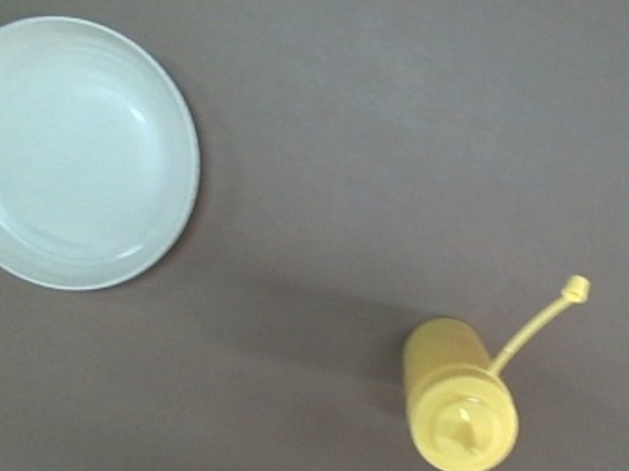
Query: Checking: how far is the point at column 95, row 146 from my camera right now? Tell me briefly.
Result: Roughly 57 cm.
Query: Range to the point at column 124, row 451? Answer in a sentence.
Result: The camera is 59 cm from the point at column 124, row 451.
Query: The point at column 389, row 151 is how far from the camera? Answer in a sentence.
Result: Its depth is about 55 cm.
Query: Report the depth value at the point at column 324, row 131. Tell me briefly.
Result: About 55 cm from the camera.
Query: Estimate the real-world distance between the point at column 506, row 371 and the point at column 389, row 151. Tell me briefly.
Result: About 20 cm apart.
